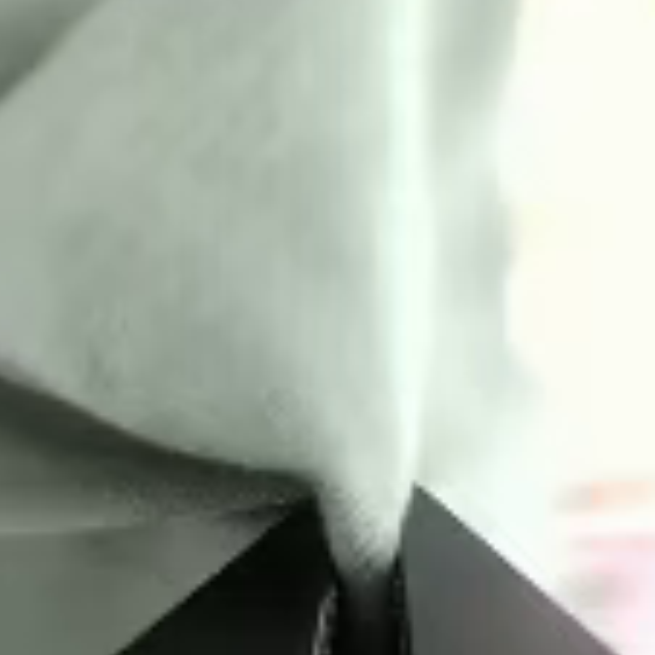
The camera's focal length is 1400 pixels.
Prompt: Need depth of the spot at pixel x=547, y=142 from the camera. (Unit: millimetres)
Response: 312

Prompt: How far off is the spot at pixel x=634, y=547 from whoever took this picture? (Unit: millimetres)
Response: 356

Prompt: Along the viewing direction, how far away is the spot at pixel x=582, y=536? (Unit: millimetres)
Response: 347

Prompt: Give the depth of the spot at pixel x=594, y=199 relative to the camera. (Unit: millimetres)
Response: 321

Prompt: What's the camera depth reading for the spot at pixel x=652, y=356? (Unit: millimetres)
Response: 341

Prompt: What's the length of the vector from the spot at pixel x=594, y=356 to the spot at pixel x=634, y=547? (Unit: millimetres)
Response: 56

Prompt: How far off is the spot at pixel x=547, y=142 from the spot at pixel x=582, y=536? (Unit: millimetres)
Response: 101

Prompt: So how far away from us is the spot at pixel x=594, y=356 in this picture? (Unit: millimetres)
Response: 333

